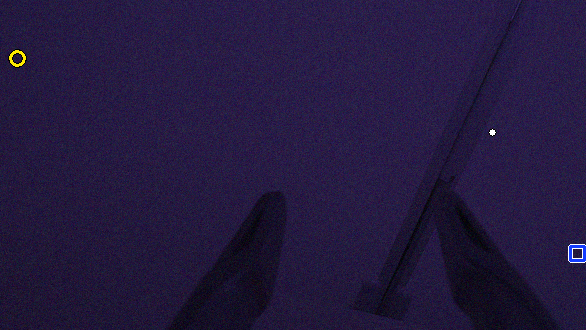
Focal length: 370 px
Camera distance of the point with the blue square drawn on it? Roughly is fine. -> About 694mm.
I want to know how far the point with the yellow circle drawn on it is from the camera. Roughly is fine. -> Looks like 663mm.
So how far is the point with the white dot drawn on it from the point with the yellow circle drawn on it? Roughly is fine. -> Roughly 808mm.
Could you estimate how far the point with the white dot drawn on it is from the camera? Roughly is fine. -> The camera is 644mm from the point with the white dot drawn on it.
